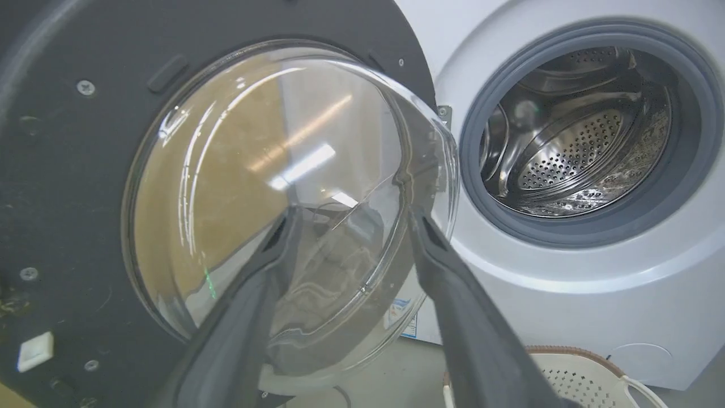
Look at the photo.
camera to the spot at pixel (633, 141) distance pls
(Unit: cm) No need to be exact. The spot at pixel (633, 141) is at a depth of 60 centimeters.
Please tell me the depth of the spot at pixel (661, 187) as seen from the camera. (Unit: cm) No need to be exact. Looking through the camera, the spot at pixel (661, 187) is about 39 centimeters away.
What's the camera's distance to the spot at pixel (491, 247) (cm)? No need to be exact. From the viewpoint of this photo, the spot at pixel (491, 247) is 50 centimeters away.
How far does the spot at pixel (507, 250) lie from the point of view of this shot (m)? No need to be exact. The camera is separated from the spot at pixel (507, 250) by 0.49 meters.
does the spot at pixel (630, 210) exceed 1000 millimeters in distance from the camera no
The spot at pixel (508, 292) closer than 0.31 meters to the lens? no
